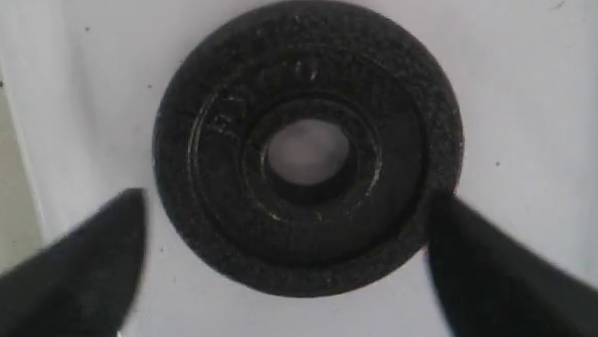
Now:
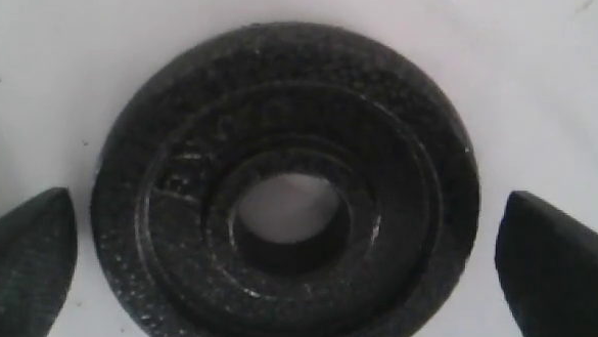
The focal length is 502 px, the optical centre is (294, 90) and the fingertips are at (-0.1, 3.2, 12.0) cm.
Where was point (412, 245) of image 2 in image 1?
[404, 185]
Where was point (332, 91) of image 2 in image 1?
[351, 55]
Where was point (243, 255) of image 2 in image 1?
[270, 183]
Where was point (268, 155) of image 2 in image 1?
[296, 103]
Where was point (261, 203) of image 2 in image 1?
[285, 148]
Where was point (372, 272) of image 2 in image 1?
[371, 209]
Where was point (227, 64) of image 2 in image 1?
[273, 25]
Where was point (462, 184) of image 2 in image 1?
[449, 139]
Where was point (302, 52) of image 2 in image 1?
[331, 21]
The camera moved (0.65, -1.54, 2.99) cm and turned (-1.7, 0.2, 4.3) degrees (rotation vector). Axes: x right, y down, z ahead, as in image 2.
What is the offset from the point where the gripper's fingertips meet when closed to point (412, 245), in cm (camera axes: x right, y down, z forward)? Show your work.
Same point in image 1: (404, 185)
Lens distortion: small
Corrected for the turn = (404, 185) rotated by (1.7, -0.2, -4.3) degrees = (408, 161)
Disparity in y = 161 - 245 = -84 px
Pixels from centre = 161 - 90 = 71 px
Depth = (focal length * move down - pixels from centre * move ahead) / disparity = (502 * (-1.54) - 71 * 2.99) / (-84) = (-773.08 - 212.29) / (-84) = -985.37 / (-84) = 11.7 cm
Right of the camera = (x - centre x) * depth / focal length = (412 - 294) * 11.7 / 502 = 2.8 cm
Down from the camera = (y - centre y) * depth / focal length = (245 - 90) * 11.7 / 502 = 3.6 cm
From the fingertips = (right, down, depth) - fingertips = (2.8, 3.6, 11.7) - (-0.1, 3.2, 12.0) = (2.9, 0.4, -0.3) cm
Would closing now pinch that exact spot? maybe
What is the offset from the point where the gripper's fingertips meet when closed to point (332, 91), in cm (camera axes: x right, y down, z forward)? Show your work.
Same point in image 1: (351, 55)
Lens distortion: small
Corrected for the turn = (351, 55) rotated by (1.7, -0.2, -4.3) degrees = (346, 36)
Disparity in y = 36 - 91 = -55 px
Pixels from centre = 36 - 90 = -54 px
Depth = (focal length * move down - pixels from centre * move ahead) / disparity = (502 * (-1.54) - (-54) * 2.99) / (-55) = (-773.08 - (-161.46)) / (-55) = -611.62 / (-55) = 11.1 cm
Right of the camera = (x - centre x) * depth / focal length = (332 - 294) * 11.1 / 502 = 0.8 cm
Down from the camera = (y - centre y) * depth / focal length = (91 - 90) * 11.1 / 502 = 0.0 cm
From the fingertips = (right, down, depth) - fingertips = (0.8, 0.0, 11.1) - (-0.1, 3.2, 12.0) = (0.9, -3.2, -0.9) cm
Would closing now pinch that exact spot? no
